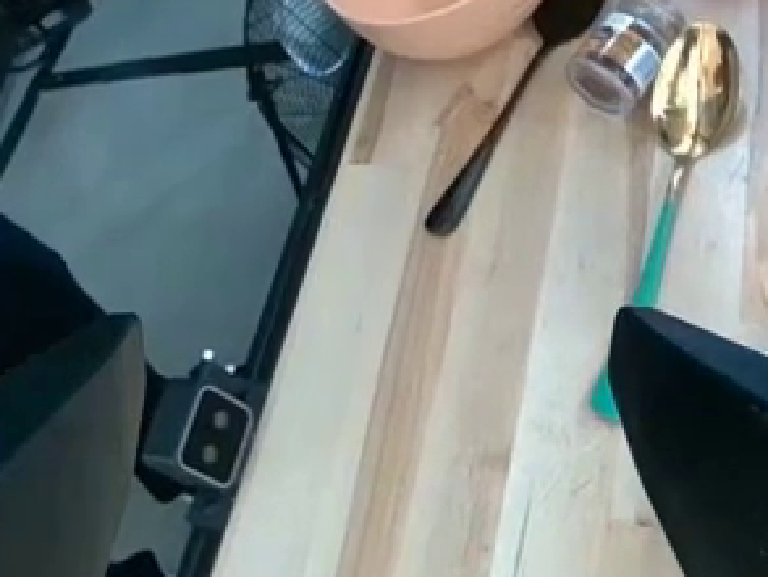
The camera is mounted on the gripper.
Input: Placing a thin print of this photo face down on a lightbox and looking down through the paper, which side would the spice jar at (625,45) appear on: right or left?
(A) right
(B) left
Output: (B)
Input: Which side of the image centre has room free of the spice jar, left or right?
(A) left
(B) right
Output: (A)
